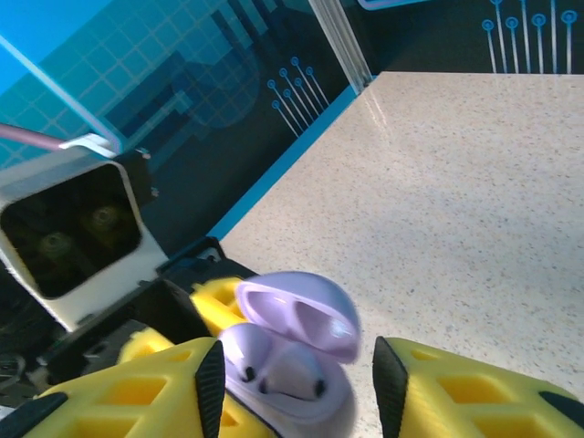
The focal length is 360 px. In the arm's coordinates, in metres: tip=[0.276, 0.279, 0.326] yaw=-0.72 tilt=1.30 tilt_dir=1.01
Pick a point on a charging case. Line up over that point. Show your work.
Charging case: at (307, 315)
Going straight down, the gripper lands at: (316, 369)
Offset right in the image ≈ 0.000 m
Offset up in the image ≈ 0.016 m
Image right, in the arm's axes = (cos(yaw), sin(yaw)) = (cos(-0.72), sin(-0.72)) = (0.752, -0.659)
Image up, in the arm's axes = (-sin(yaw), cos(yaw)) = (0.659, 0.752)
Move = offset right * image right + offset up * image up = 0.000 * (0.752, -0.659) + 0.016 * (0.659, 0.752) = (0.011, 0.012) m
Goal = tip + move = (0.276, 0.279) + (0.011, 0.012) = (0.287, 0.291) m
Length of the move = sqrt(0.011^2 + 0.012^2) = 0.016 m
Lined up to begin with (within 0.02 m)? 0.016 < 0.02, so yes
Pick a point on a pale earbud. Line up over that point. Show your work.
Pale earbud: at (246, 341)
Going straight down, the gripper lands at: (316, 369)
Offset right in the image ≈ -0.016 m
Offset up in the image ≈ 0.007 m
Image right, in the arm's axes = (cos(yaw), sin(yaw)) = (cos(-0.72), sin(-0.72)) = (0.752, -0.659)
Image up, in the arm's axes = (-sin(yaw), cos(yaw)) = (0.659, 0.752)
Move = offset right * image right + offset up * image up = -0.016 * (0.752, -0.659) + 0.007 * (0.659, 0.752) = (-0.007, 0.016) m
Goal = tip + move = (0.276, 0.279) + (-0.007, 0.016) = (0.269, 0.295) m
Length of the move = sqrt((-0.007)^2 + 0.016^2) = 0.017 m
Lined up to begin with (within 0.02 m)? 0.017 < 0.02, so yes
